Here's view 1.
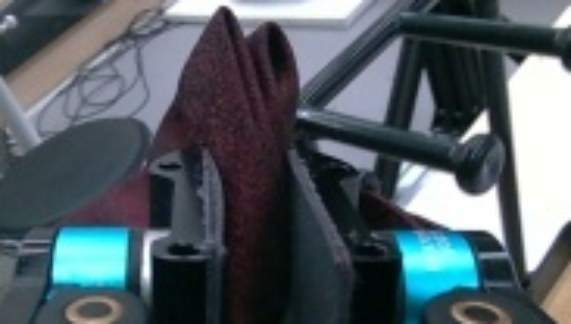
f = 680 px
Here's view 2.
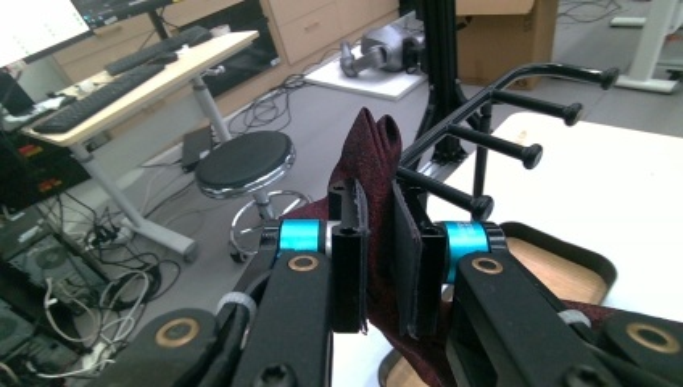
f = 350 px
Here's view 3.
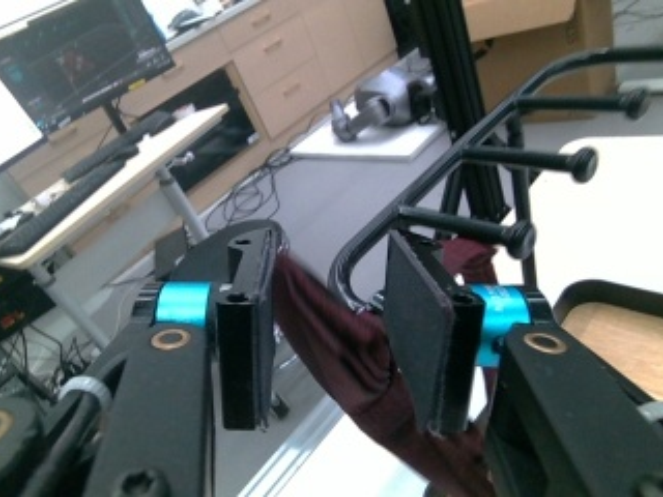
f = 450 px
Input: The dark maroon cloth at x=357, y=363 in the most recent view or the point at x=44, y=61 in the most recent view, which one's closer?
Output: The dark maroon cloth at x=357, y=363 in the most recent view
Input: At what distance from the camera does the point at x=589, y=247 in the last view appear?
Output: 0.39 metres
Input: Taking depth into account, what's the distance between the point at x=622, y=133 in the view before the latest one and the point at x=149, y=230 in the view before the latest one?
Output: 1.61 metres
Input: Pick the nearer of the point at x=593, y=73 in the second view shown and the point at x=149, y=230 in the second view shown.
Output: The point at x=593, y=73 in the second view shown
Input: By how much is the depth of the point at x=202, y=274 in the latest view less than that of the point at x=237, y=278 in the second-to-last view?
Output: 0.21 metres
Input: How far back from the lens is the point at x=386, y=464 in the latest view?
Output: 0.31 metres
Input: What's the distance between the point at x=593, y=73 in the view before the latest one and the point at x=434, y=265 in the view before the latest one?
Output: 0.20 metres
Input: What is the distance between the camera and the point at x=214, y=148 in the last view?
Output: 2.52 metres
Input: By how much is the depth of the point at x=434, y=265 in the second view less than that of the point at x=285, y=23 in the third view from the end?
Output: 2.11 metres
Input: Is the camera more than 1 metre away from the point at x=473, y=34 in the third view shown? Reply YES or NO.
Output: YES
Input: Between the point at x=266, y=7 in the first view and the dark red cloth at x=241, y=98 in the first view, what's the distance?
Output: 2.23 metres
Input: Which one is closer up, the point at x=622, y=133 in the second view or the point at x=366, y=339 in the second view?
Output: The point at x=366, y=339 in the second view
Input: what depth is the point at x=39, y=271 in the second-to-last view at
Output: 1.17 metres
